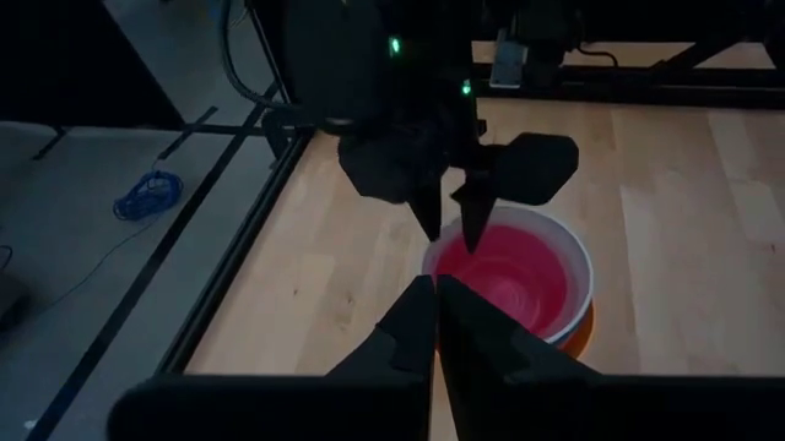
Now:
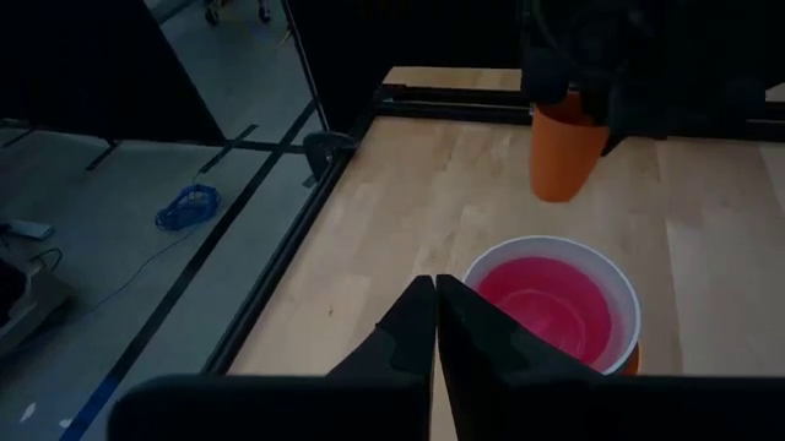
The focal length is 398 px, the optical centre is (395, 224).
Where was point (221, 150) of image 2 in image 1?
[181, 134]
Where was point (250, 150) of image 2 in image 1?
[212, 133]
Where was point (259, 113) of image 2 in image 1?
[219, 95]
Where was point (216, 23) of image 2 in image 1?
[167, 2]
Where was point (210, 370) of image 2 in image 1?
[173, 356]
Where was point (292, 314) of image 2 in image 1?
[257, 295]
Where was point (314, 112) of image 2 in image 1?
[277, 93]
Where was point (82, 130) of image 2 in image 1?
[25, 117]
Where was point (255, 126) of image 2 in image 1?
[215, 109]
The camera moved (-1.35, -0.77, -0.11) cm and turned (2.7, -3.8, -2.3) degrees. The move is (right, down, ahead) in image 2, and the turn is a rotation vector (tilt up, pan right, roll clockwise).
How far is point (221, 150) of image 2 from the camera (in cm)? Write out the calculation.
Match in image 1: (181, 134)
Lens distortion: small
Corrected for the turn = (181, 134) rotated by (-2.7, 3.8, 2.3) degrees = (219, 148)
Parallax in x = 219 - 221 = -2 px, too small to triangulate
Depth: about 229.4 cm
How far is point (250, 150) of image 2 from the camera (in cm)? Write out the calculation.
Match in image 1: (212, 133)
Lens distortion: small
Corrected for the turn = (212, 133) rotated by (-2.7, 3.8, 2.3) degrees = (248, 148)
Parallax in x = 248 - 250 = -2 px, too small to triangulate
Depth: about 226.4 cm
